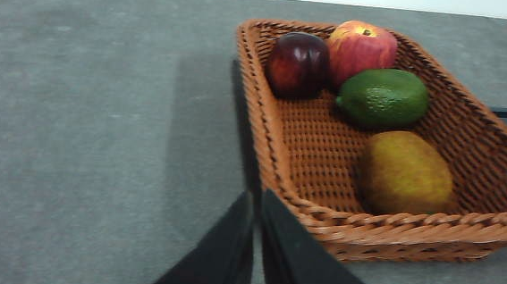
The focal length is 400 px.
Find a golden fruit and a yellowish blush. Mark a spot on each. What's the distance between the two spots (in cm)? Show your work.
Golden fruit: at (405, 172), depth ≈ 26.2 cm
Yellowish blush: at (347, 30), depth ≈ 39.9 cm
Difference across the image ≈ 11.7 cm
Depth difference = 39.9 − 26.2 = 13.7 cm
Total distance = √(difference across the image² + depth difference²) = √(11.7² + 13.7²) = 18.0 cm
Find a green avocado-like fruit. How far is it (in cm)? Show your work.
Pixel: (383, 97)
Edge pixels: (335, 100), (427, 100)
Apparent size = 427 − 335 = 92 px
True size ≈ 7.9 cm
Depth = focal length × true size / apparent size = 400 × 7.9 / 92 = 34.3 cm
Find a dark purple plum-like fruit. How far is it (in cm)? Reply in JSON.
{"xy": [296, 65], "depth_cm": 37.4}
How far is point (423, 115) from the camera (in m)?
0.371
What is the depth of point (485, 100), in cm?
48.5
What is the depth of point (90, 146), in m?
0.317
